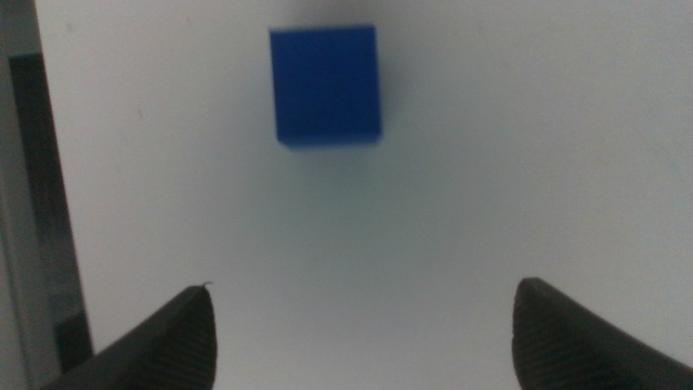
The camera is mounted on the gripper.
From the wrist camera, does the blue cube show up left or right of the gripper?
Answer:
left
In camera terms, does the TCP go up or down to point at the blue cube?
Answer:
up
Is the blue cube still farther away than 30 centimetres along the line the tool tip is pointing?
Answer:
no
